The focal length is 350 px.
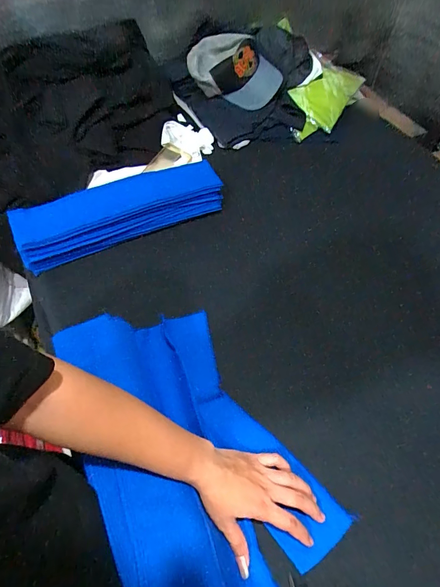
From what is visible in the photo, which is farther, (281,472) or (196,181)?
(196,181)

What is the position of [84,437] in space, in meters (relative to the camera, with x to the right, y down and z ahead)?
(-0.147, 0.155, 0.375)

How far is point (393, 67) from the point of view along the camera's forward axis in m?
1.033

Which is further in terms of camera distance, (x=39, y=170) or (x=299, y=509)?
(x=39, y=170)

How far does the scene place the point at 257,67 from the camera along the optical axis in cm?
86.8

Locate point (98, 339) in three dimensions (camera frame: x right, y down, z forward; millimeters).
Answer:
(-204, 77, 582)

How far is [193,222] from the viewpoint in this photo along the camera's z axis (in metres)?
0.769

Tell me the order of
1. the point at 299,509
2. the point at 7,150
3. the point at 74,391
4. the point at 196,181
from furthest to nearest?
the point at 7,150
the point at 196,181
the point at 299,509
the point at 74,391

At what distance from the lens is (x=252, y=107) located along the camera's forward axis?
0.918 meters

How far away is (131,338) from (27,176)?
25.52 inches

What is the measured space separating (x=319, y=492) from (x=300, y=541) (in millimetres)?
73

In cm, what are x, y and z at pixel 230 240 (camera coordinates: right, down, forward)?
(2.4, -12.4, 81.1)

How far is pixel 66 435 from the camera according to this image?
1.219 feet

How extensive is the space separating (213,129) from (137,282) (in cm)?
48.4

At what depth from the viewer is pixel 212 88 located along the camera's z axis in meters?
0.887

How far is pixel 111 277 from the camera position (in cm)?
78.2

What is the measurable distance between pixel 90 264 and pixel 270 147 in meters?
0.570

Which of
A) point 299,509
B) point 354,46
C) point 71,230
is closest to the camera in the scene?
point 299,509

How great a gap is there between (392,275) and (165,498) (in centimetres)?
82.5

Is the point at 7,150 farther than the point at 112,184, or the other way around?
the point at 7,150

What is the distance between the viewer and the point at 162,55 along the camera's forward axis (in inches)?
32.09

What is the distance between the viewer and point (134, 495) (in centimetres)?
43.2

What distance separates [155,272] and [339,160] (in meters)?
0.610
